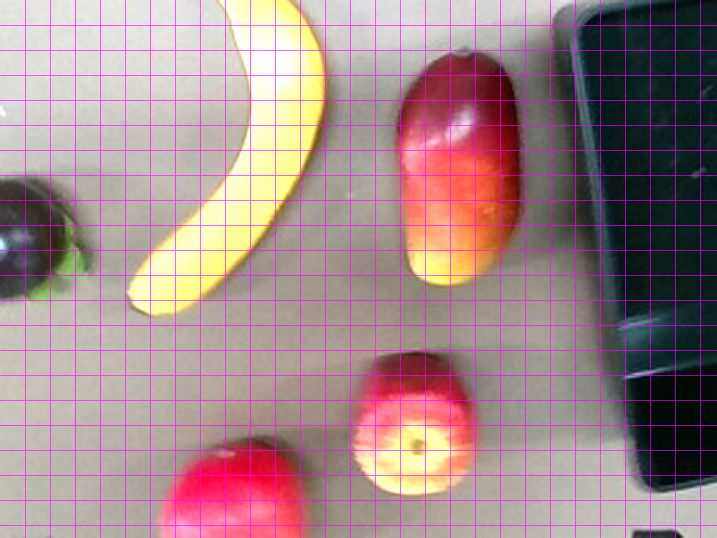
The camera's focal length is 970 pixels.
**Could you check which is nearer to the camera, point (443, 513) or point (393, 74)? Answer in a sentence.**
Pretty sure it's point (393, 74).

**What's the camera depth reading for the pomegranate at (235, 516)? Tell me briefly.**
Looks like 20.7 in.

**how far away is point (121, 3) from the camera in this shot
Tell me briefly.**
19.5 in, roughly.

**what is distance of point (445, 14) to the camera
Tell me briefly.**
Looks like 19.5 in.

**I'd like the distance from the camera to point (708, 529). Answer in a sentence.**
It's about 23.6 in away.

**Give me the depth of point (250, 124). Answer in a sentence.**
I'd say 20.3 in.

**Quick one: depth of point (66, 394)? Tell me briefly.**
22.5 in, roughly.

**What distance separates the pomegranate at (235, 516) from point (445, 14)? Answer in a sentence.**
The distance is about 11.3 in.

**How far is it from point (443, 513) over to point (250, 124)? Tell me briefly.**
~10.4 in

